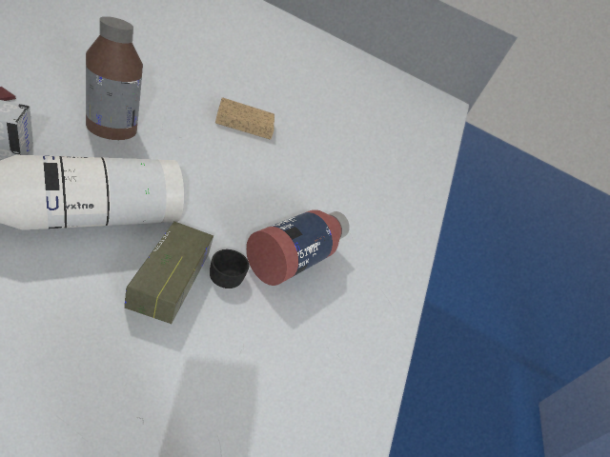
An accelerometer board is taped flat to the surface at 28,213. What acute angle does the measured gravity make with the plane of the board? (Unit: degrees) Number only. 6
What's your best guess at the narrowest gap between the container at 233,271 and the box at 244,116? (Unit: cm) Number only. 26.0
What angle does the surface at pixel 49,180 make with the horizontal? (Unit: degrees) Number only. 33
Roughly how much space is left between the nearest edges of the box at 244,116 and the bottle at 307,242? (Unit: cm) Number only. 19.6
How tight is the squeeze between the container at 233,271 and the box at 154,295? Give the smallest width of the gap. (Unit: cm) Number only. 0.6
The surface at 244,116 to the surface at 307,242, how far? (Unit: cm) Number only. 28.5
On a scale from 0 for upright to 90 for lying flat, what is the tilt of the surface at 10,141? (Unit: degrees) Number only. 0
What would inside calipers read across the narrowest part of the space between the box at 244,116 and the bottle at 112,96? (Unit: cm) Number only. 11.1
